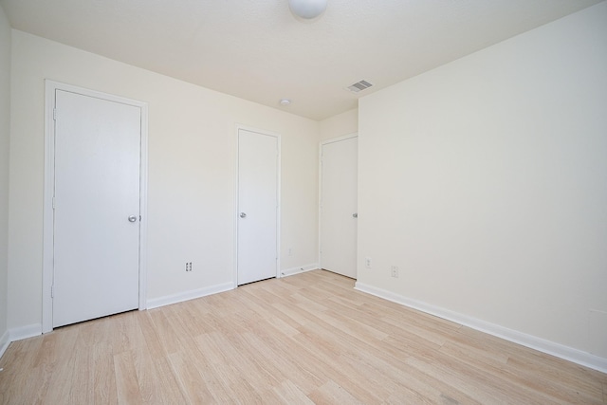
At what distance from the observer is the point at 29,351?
179 cm

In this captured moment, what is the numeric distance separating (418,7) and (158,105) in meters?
2.62

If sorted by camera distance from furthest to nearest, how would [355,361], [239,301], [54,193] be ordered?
[239,301] → [54,193] → [355,361]

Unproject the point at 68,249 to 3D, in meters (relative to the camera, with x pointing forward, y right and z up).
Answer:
(2.14, -2.14, -0.43)

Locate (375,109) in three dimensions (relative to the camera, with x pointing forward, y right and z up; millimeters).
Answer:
(2994, 913, 1185)

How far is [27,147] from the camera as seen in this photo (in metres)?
1.98

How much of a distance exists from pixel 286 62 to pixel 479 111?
74.3 inches

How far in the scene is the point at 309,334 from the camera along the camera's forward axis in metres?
2.07

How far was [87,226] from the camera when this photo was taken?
7.29 feet

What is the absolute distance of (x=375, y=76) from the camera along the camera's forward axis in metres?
2.61

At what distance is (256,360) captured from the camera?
1722 mm

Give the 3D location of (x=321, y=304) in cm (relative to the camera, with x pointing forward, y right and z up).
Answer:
(266, 20, -116)

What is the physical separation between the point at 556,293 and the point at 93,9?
408 cm

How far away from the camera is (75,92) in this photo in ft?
7.11

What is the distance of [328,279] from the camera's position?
140 inches

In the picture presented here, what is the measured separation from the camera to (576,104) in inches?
68.2

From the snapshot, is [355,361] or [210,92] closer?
[355,361]

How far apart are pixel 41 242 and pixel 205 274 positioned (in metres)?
1.48

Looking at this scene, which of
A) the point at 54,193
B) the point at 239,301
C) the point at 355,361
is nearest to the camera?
the point at 355,361

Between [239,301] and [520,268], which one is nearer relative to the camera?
[520,268]

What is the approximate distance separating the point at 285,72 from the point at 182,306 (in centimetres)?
281

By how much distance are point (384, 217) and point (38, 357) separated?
3.31m
